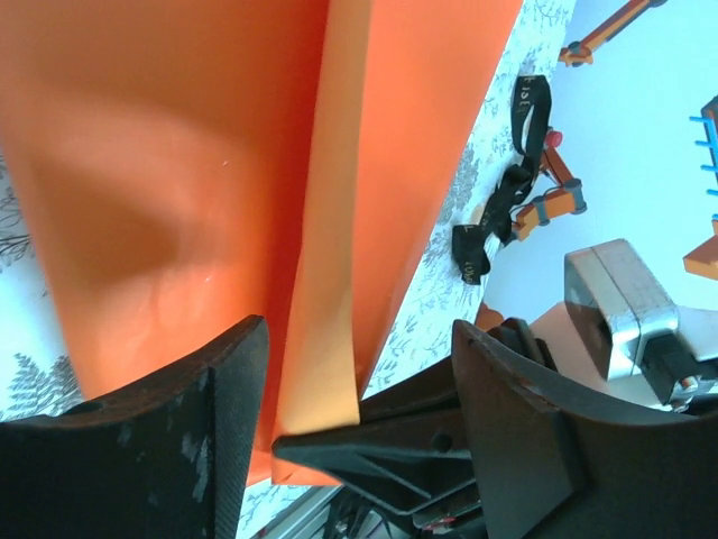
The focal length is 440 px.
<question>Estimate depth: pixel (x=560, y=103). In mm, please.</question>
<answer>671 millimetres</answer>
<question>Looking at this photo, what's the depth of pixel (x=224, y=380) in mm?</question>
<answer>102 millimetres</answer>
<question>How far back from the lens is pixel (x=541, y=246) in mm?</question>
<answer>705 millimetres</answer>
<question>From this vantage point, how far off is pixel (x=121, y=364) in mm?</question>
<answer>177 millimetres</answer>
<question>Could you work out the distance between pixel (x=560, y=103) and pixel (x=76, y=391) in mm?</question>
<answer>724 millimetres</answer>
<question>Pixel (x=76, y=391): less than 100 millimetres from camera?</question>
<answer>No</answer>
